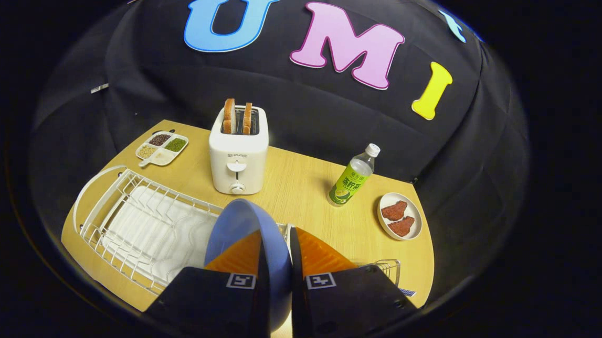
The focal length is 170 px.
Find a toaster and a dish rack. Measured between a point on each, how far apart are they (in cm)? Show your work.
Toaster: pixel (237, 149), depth ≈ 29.8 cm
Dish rack: pixel (146, 228), depth ≈ 24.8 cm
Difference in the image plane ≈ 28.0 cm
Depth difference = 29.8 − 24.8 = 5.0 cm
Total distance = √(difference in the image plane² + depth difference²) = √(28.0² + 5.0²) = 28.4 cm
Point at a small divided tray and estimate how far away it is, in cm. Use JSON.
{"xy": [158, 150], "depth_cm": 41.3}
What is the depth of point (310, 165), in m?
0.55
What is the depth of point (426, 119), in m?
0.51
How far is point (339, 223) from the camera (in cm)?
39.0
